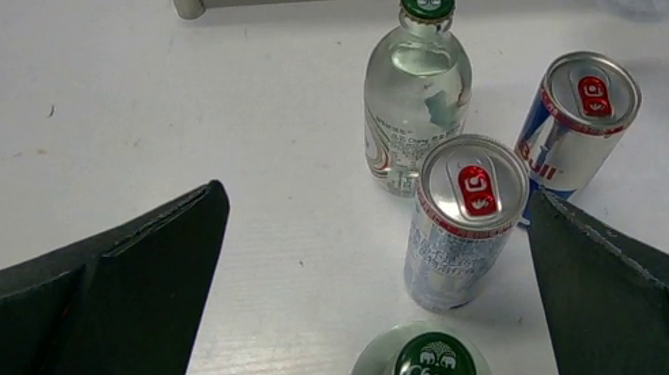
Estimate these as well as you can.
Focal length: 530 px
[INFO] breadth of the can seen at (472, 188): 48 millimeters
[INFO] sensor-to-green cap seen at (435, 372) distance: 168 millimeters
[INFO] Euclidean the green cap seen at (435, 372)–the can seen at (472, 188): 97 millimeters
